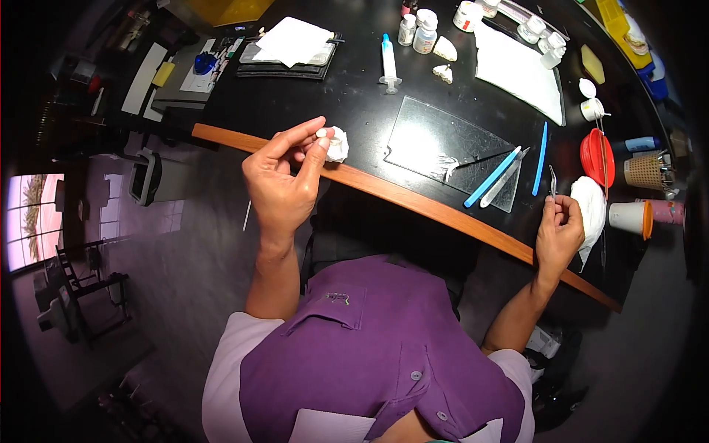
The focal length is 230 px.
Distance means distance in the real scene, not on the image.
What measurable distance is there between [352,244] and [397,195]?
272 mm

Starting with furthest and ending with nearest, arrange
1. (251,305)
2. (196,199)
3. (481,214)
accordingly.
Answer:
(196,199), (251,305), (481,214)

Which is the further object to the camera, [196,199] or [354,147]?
[196,199]

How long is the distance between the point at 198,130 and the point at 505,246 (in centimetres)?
52.1

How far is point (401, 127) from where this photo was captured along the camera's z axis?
275 mm

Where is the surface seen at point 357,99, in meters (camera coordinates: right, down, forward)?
(0.003, -0.178, 0.276)

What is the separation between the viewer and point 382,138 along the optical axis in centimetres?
28.0

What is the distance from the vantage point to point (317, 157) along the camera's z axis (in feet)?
0.713

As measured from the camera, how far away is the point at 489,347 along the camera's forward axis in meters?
0.352

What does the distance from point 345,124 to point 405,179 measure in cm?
10.8

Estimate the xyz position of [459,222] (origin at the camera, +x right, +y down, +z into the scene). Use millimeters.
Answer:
(140, -9, 282)

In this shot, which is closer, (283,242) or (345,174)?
(283,242)

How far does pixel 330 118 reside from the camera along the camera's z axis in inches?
11.03

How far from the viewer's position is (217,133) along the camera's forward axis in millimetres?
284

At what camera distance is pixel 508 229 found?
0.917 feet

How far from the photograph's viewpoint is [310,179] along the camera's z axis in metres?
0.213

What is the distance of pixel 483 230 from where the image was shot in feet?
0.917

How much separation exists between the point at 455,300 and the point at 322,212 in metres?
0.443

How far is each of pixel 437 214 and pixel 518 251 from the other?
0.491 ft

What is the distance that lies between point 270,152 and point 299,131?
35 millimetres

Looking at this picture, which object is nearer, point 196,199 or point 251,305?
point 251,305

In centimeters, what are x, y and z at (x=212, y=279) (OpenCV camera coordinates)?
(-90.2, 31.7, 119.9)

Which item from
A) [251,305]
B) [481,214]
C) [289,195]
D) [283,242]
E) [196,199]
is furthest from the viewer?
[196,199]
